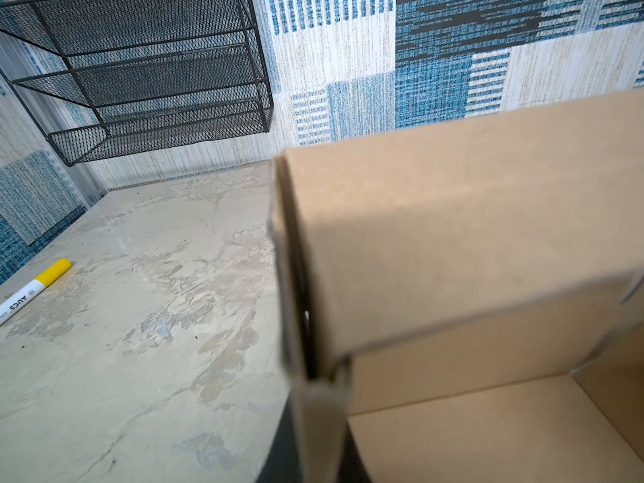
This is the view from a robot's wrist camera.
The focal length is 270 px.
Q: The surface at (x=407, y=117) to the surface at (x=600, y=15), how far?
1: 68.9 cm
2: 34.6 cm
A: 2
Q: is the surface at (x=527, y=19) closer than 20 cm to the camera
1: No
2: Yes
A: 1
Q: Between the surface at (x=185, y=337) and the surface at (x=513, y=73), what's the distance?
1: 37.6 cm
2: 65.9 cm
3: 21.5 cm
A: 2
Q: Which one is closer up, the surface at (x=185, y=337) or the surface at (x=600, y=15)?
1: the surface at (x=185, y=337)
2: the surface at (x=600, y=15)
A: 1
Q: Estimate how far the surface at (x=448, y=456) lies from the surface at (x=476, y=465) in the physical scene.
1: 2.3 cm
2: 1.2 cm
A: 2
